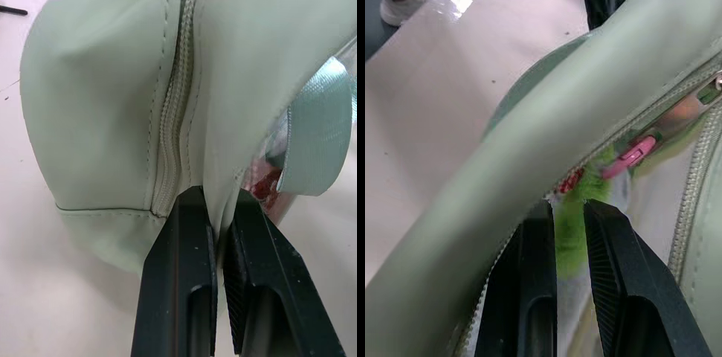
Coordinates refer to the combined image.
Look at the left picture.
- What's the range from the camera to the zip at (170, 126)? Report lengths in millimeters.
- 94 mm
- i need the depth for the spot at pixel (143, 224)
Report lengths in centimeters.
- 11.9 cm
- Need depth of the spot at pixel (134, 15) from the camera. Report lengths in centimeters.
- 7.7 cm
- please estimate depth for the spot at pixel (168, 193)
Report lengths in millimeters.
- 109 mm
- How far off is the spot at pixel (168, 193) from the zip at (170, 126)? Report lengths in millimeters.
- 26 mm
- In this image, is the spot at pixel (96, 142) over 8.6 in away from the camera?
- no
